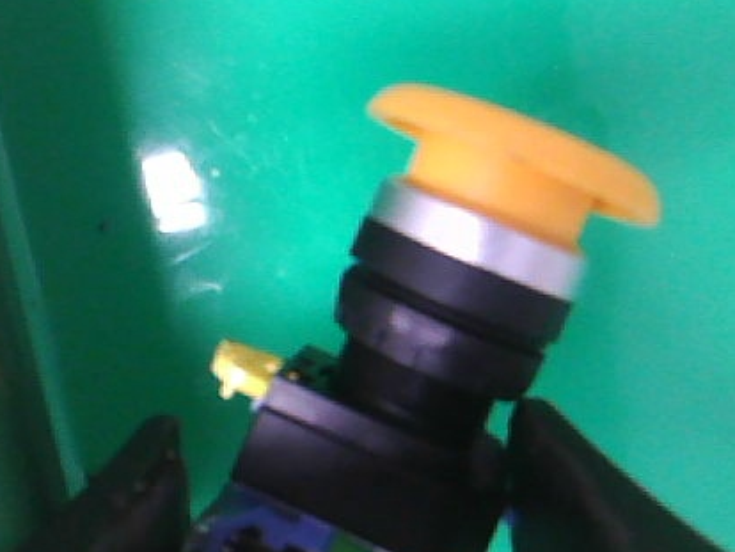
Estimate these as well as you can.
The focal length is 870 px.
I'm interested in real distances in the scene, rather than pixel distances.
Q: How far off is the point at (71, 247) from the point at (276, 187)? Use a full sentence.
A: Going straight from the point at (276, 187) to the point at (71, 247) covers 4.1 cm.
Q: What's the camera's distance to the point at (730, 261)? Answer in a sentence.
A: The distance from the camera to the point at (730, 261) comes out to 18.3 cm.
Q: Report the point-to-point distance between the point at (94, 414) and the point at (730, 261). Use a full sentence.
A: In the real scene, the point at (94, 414) and the point at (730, 261) are separated by 13.2 cm, point to point.
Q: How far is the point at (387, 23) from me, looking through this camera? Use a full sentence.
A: Seen from the camera, the point at (387, 23) lies at a depth of 17.0 cm.
